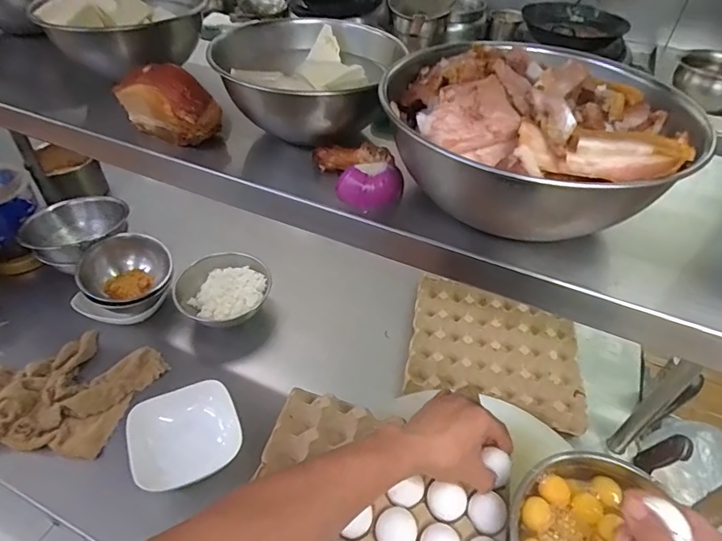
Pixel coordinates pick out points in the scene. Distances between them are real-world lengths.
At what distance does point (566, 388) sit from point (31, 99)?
0.92 meters

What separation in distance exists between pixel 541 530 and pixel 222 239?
704 mm

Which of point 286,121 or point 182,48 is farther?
point 182,48

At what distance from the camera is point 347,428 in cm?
58.7

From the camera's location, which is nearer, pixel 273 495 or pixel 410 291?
pixel 273 495

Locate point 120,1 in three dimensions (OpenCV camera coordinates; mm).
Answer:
(-247, -276, 476)

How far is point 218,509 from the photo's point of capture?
0.35 metres

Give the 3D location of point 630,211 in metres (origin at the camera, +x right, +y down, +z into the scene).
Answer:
(0.175, -0.038, 0.301)

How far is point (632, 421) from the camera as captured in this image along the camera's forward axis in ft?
2.22

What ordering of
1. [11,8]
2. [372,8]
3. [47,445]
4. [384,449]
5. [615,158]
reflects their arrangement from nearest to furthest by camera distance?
[615,158], [384,449], [11,8], [47,445], [372,8]

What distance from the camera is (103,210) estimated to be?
39.63 inches

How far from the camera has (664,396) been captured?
0.62 meters

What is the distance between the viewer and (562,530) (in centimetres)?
45.2

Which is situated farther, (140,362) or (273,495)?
(140,362)

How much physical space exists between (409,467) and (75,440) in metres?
0.54

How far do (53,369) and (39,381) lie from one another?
27 millimetres

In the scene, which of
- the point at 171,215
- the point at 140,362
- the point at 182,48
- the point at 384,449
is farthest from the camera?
the point at 171,215

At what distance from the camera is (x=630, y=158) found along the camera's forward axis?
0.882ft

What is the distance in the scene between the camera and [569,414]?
0.74 m

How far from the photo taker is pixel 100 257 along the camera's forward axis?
2.877 feet

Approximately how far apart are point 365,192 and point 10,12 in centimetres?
57.5

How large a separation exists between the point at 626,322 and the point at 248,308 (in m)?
0.72

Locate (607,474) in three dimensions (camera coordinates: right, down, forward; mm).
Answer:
(263, 217, 495)
